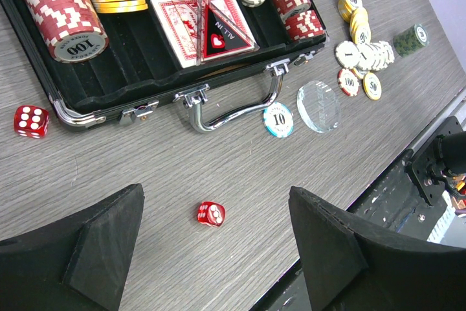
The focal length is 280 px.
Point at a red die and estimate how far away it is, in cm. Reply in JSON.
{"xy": [30, 116], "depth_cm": 18.2}
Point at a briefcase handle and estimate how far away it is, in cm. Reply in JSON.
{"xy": [194, 96], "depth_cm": 22.7}
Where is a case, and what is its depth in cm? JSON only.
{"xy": [134, 61], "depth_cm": 23.3}
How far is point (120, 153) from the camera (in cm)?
22.1
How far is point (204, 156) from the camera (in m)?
0.255
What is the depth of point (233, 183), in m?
0.263
